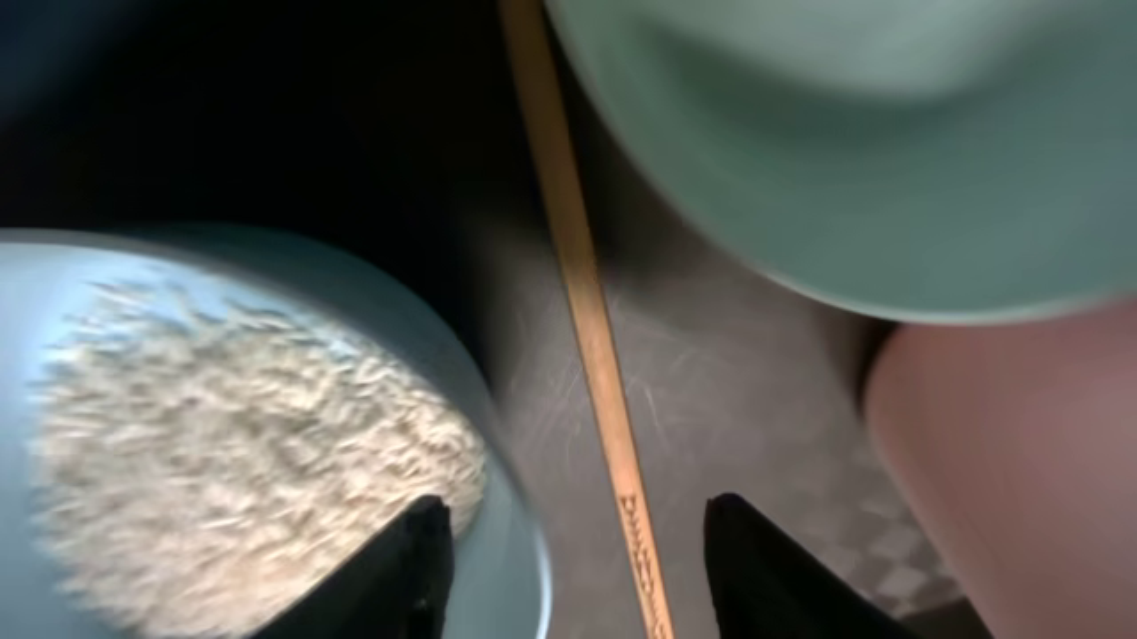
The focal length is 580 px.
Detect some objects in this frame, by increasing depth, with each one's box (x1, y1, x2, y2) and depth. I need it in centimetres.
1. green bowl: [549, 0, 1137, 323]; 9.9 cm
2. wooden chopstick: [499, 0, 673, 639]; 9.9 cm
3. white rice: [34, 284, 485, 637]; 11.9 cm

